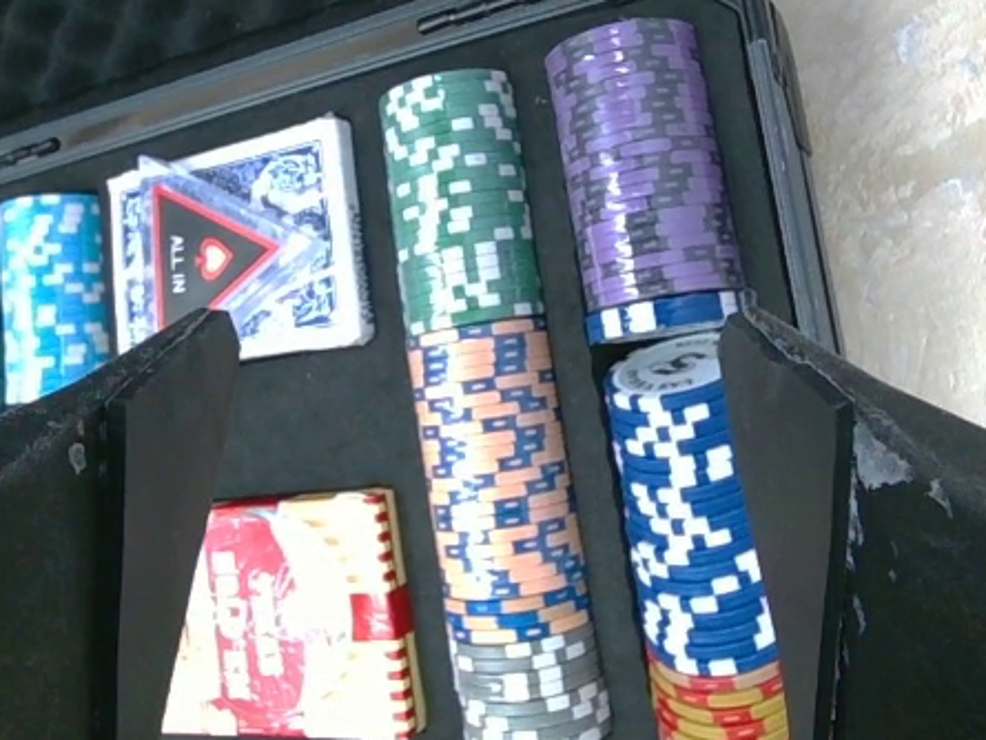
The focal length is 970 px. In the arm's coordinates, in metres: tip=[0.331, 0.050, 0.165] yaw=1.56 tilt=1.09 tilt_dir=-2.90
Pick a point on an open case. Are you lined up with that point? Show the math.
Open case: pixel (763, 129)
Where the gripper would land, going straight down: (642, 339)
Gap right in the image ≈ 0.027 m
Gap up in the image ≈ 0.051 m
Image right, in the arm's axes = (cos(yaw), sin(yaw)) = (cos(1.56), sin(1.56)) = (0.011, 1.000)
Image up, in the arm's axes = (-sin(yaw), cos(yaw)) = (-1.000, 0.011)
Move = gap right * image right + gap up * image up = 0.027 * (0.011, 1.000) + 0.051 * (-1.000, 0.011) = (-0.051, 0.028) m
New position = tip + move = (0.331, 0.050) + (-0.051, 0.028) = (0.280, 0.078) m
Distance to move = sqrt((-0.051)^2 + 0.028^2) = 0.058 m
Lined up (within 0.02 m)? 0.058 >= 0.02, so no
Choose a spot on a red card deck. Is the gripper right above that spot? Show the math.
Red card deck: pixel (295, 614)
Where the gripper would land, going straight down: (642, 339)
Gap right in the image ≈ -0.101 m
Gap up in the image ≈ -0.073 m
Image right, in the arm's axes = (cos(yaw), sin(yaw)) = (cos(1.56), sin(1.56)) = (0.011, 1.000)
Image up, in the arm's axes = (-sin(yaw), cos(yaw)) = (-1.000, 0.011)
Move = gap right * image right + gap up * image up = -0.101 * (0.011, 1.000) + (-0.073) * (-1.000, 0.011) = (0.072, -0.102) m
New position = tip + move = (0.331, 0.050) + (0.072, -0.102) = (0.403, -0.052) m
Distance to move = sqrt(0.072^2 + (-0.102)^2) = 0.125 m
Lined up (within 0.02 m)? 0.125 >= 0.02, so no
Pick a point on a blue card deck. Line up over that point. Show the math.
Blue card deck: pixel (295, 326)
Where the gripper would land, going straight down: (642, 339)
Gap right in the image ≈ -0.104 m
Gap up in the image ≈ 0.006 m
Image right, in the arm's axes = (cos(yaw), sin(yaw)) = (cos(1.56), sin(1.56)) = (0.011, 1.000)
Image up, in the arm's axes = (-sin(yaw), cos(yaw)) = (-1.000, 0.011)
Move = gap right * image right + gap up * image up = -0.104 * (0.011, 1.000) + 0.006 * (-1.000, 0.011) = (-0.007, -0.104) m
New position = tip + move = (0.331, 0.050) + (-0.007, -0.104) = (0.324, -0.054) m
Distance to move = sqrt((-0.007)^2 + (-0.104)^2) = 0.104 m
Lined up already (within 0.02 m)? 0.104 >= 0.02, so no
